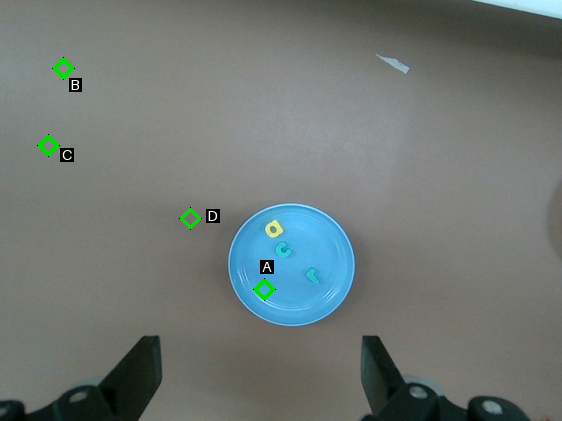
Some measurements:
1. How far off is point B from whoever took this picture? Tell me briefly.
Estimated at 53.2 centimetres.
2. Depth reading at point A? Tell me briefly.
Somewhere near 56.0 centimetres.
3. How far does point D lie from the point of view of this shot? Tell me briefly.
55.6 centimetres or so.
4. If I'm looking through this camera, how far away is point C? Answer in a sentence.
It's about 55.0 centimetres away.
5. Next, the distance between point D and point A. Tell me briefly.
Just about 16.9 centimetres.
